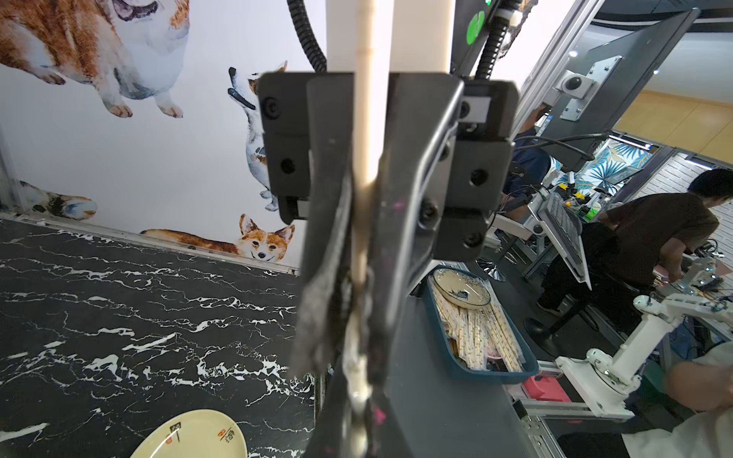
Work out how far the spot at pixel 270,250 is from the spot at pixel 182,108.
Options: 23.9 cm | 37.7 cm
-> 37.7 cm
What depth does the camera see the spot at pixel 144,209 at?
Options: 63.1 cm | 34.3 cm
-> 63.1 cm
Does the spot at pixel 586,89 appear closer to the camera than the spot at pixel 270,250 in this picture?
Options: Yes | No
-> Yes
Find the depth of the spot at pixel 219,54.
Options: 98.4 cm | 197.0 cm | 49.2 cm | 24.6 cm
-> 49.2 cm
